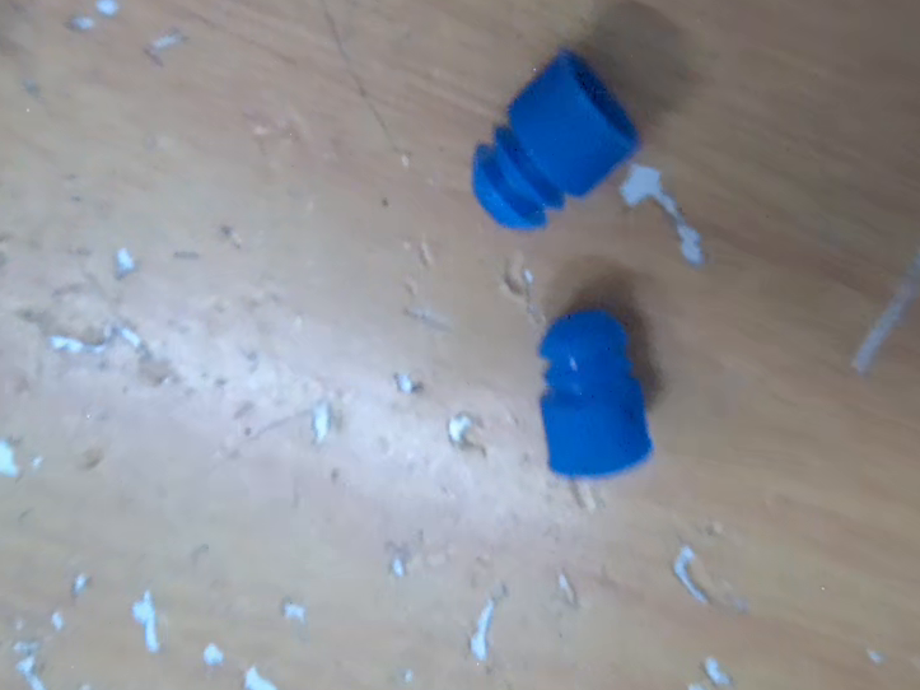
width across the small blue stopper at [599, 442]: 1.4 centimetres
